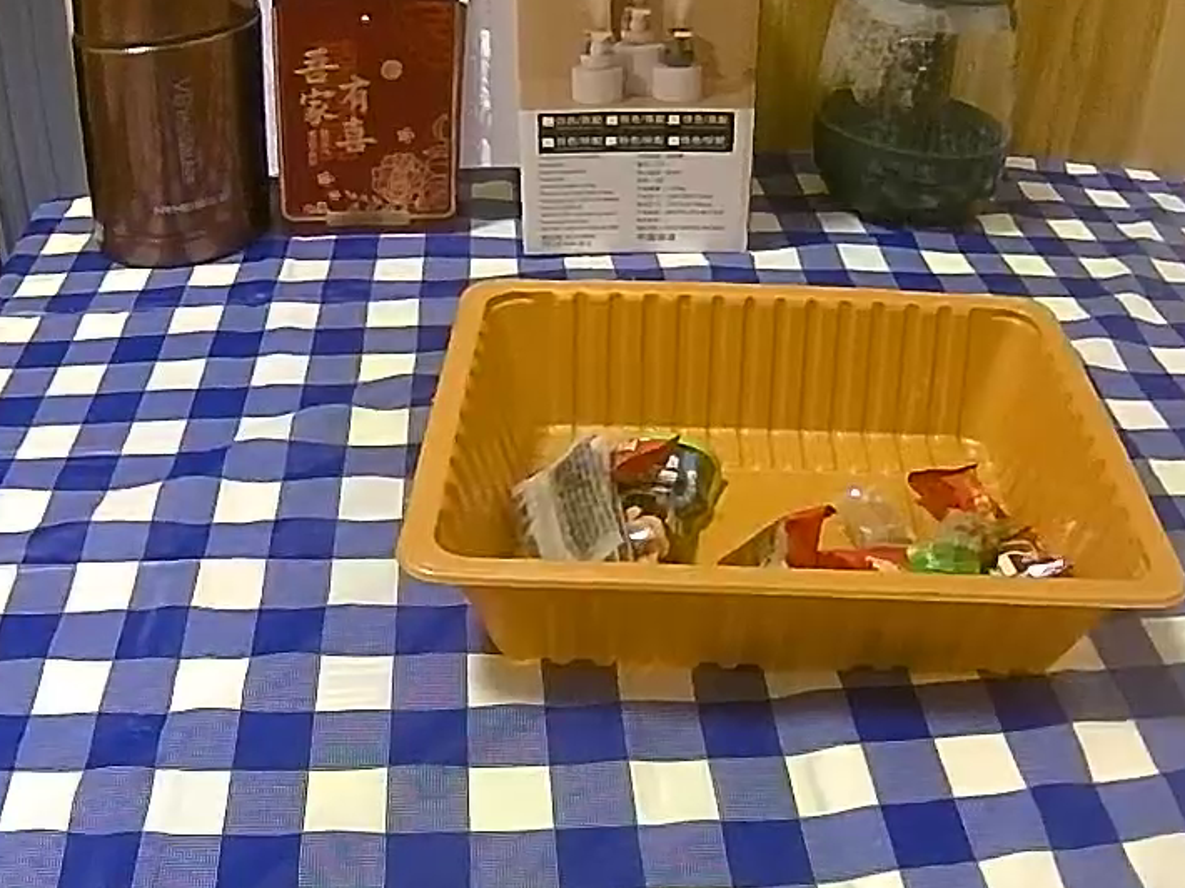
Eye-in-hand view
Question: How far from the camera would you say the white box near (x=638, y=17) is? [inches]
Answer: 24.3 inches

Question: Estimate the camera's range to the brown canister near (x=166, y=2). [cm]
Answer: 58.4 centimeters

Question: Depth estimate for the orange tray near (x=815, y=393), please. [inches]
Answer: 22.6 inches

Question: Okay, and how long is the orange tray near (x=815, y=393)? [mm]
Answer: 274 millimeters

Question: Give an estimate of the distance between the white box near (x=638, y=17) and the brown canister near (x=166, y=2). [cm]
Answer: 26.2 centimeters

